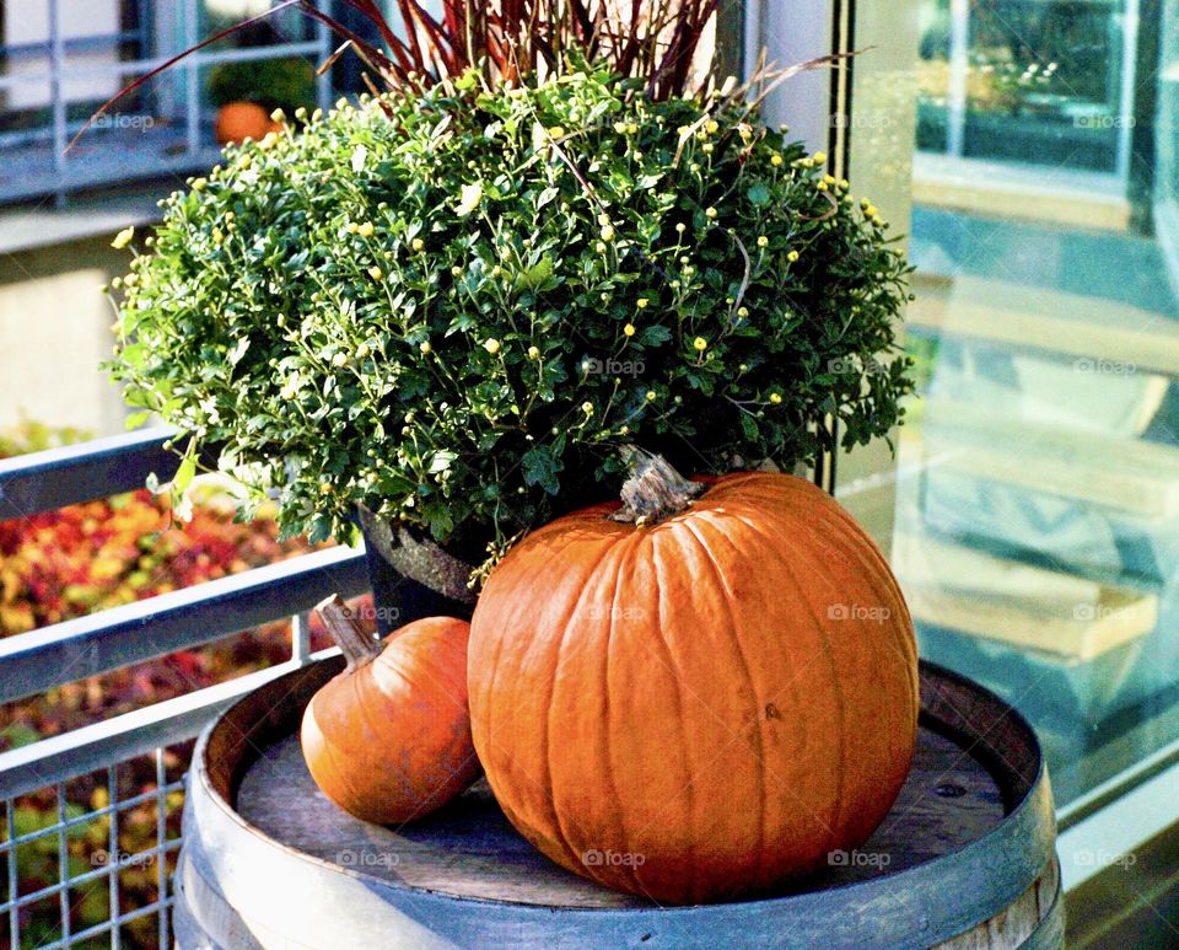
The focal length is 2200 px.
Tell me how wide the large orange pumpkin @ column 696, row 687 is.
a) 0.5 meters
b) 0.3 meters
b) 0.3 meters

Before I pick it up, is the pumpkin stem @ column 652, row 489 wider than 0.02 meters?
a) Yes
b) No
a) Yes

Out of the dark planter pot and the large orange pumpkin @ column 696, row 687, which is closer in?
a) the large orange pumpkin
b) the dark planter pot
a) the large orange pumpkin

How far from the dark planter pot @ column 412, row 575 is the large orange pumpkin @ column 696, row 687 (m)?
0.3 meters

